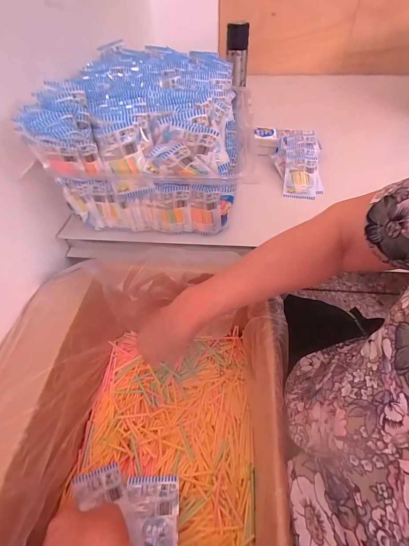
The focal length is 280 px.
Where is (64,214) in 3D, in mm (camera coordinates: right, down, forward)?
(-247, -104, 484)

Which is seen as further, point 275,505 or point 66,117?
point 66,117

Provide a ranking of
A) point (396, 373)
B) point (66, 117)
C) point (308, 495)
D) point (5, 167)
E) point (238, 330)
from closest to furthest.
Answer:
point (396, 373)
point (308, 495)
point (66, 117)
point (5, 167)
point (238, 330)

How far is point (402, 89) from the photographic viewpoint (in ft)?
4.064

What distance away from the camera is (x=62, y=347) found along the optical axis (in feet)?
1.122

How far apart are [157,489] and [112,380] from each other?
0.599 feet

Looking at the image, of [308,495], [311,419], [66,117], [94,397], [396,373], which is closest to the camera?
[396,373]

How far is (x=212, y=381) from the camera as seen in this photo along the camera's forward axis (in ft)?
1.565

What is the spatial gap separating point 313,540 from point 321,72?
1592 mm

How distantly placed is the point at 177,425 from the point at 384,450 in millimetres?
336

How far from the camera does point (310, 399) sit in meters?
0.295

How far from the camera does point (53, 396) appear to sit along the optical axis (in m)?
0.320

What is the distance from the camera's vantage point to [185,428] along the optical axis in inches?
17.54

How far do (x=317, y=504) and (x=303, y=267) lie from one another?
0.213 m

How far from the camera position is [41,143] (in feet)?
1.122

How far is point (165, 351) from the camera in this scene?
388mm

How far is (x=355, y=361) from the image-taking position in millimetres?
259

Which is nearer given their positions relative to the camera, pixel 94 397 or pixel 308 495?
pixel 308 495

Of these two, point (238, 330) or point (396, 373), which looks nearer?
point (396, 373)

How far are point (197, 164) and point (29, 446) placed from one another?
378 mm

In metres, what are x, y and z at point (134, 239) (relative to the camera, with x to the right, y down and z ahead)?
(-0.128, -0.062, 0.502)

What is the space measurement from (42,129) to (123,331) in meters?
0.364

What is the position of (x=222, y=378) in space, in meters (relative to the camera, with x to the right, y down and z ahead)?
(0.030, 0.180, 0.477)
